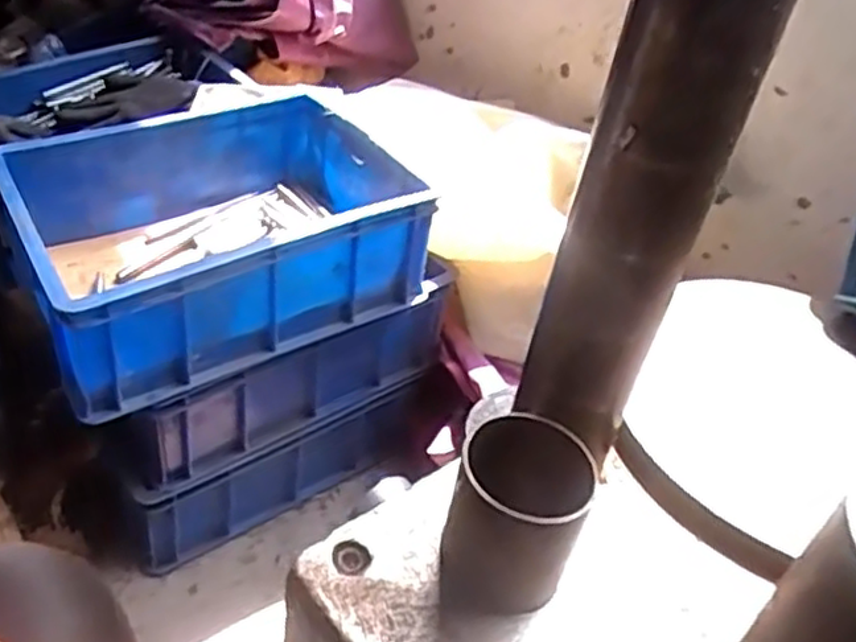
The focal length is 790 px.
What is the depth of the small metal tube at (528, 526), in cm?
43.4
